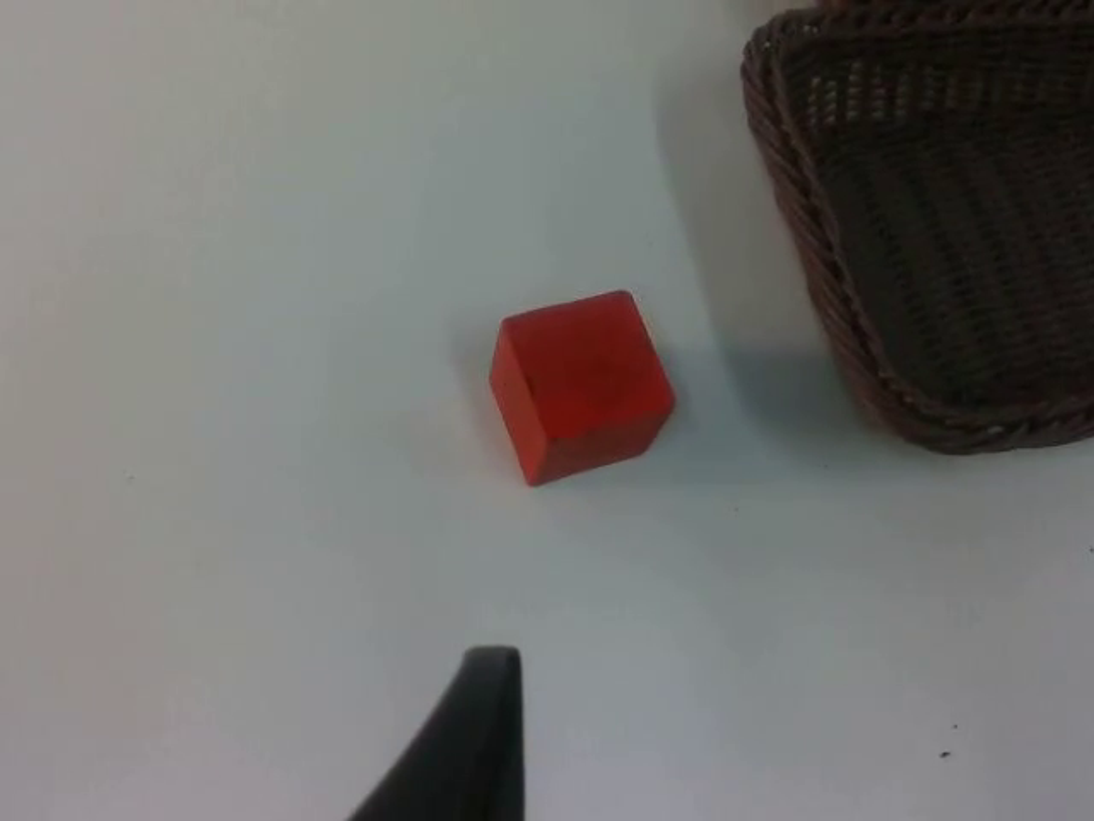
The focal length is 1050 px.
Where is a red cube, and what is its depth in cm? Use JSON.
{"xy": [583, 392], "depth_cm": 35.8}
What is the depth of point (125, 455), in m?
0.38
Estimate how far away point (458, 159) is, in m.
0.45
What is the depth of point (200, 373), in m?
0.39
